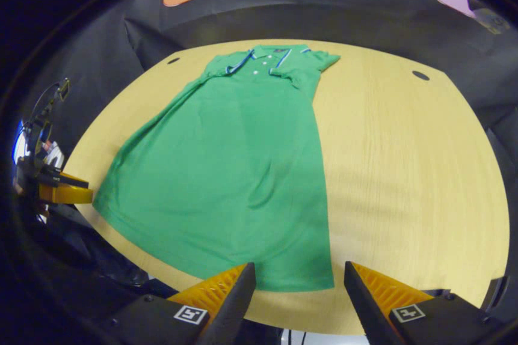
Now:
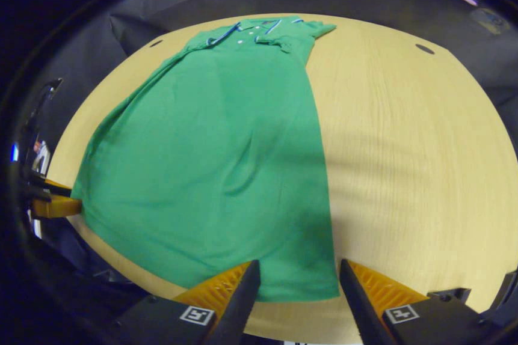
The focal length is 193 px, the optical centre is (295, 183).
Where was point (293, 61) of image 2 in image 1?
[302, 97]
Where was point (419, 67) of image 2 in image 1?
[412, 96]
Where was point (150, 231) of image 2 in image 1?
[180, 234]
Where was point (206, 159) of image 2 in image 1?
[232, 179]
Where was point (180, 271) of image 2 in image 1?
[205, 267]
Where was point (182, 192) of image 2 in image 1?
[212, 204]
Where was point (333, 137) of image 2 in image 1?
[333, 165]
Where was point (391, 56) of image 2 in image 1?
[388, 87]
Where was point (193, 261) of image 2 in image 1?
[218, 258]
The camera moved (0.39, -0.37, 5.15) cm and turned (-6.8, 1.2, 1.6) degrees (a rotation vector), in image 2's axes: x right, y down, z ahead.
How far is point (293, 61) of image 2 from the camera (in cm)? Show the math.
Same point in image 1: (302, 97)
Lens distortion: too large to triangulate
Depth ≈ 22.1 cm
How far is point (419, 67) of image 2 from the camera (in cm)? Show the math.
Same point in image 1: (412, 96)
Lens distortion: too large to triangulate
Depth ≈ 23.6 cm
